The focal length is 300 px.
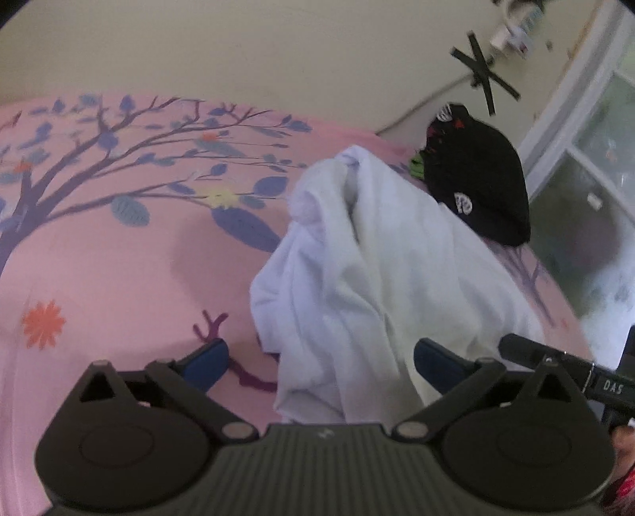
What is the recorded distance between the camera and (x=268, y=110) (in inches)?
16.90

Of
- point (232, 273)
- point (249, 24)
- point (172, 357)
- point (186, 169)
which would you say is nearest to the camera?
point (172, 357)

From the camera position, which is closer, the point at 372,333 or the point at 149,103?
the point at 372,333

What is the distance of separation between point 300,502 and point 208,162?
30.6cm

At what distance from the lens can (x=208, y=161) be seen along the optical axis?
0.280 metres

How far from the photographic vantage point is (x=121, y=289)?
15.1 centimetres

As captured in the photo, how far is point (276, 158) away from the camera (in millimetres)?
340

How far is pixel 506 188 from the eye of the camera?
400mm

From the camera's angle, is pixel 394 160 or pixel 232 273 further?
pixel 394 160

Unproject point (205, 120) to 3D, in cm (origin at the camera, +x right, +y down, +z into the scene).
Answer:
(-16.9, -21.5, 35.5)

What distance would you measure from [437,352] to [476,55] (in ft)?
1.887

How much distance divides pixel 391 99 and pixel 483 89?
0.219 meters

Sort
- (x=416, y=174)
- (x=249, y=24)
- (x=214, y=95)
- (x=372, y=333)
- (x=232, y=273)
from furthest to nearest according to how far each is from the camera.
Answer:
(x=416, y=174) > (x=214, y=95) > (x=249, y=24) > (x=232, y=273) > (x=372, y=333)

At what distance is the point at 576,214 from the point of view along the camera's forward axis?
491mm

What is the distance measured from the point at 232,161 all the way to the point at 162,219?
0.128 m

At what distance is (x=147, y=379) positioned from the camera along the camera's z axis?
0.079m

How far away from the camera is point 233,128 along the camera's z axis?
36.5 centimetres

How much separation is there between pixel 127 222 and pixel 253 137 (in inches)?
9.35

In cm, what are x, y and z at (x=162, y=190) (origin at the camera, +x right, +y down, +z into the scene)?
(-14.0, -7.1, 22.2)

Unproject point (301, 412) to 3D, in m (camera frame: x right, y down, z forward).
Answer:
(-0.012, 0.072, 0.139)

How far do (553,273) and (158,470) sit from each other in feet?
2.535

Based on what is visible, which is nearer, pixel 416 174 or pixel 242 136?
pixel 242 136

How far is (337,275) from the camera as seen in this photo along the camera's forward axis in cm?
11.7
